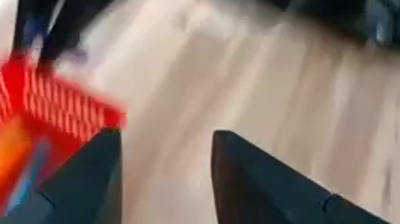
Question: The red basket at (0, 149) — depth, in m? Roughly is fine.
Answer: 0.37 metres

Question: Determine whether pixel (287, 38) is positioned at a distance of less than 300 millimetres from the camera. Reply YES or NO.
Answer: NO

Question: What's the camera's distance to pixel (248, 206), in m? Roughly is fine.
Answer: 0.09 metres

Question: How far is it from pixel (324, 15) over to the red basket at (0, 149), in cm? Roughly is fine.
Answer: 35 centimetres

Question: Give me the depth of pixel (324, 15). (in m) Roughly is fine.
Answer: 0.53 metres

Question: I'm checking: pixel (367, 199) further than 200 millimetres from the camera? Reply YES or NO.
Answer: YES

